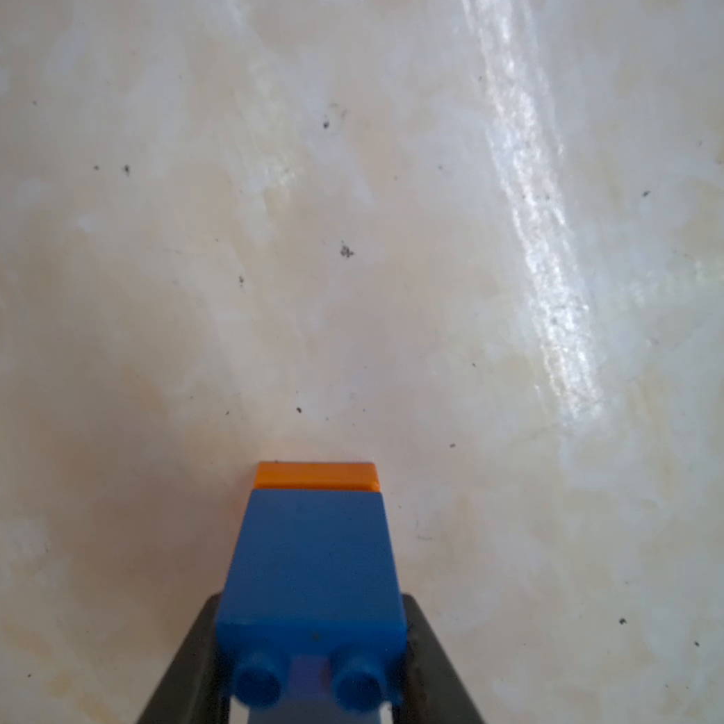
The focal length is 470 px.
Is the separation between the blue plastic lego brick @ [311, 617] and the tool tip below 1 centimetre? No
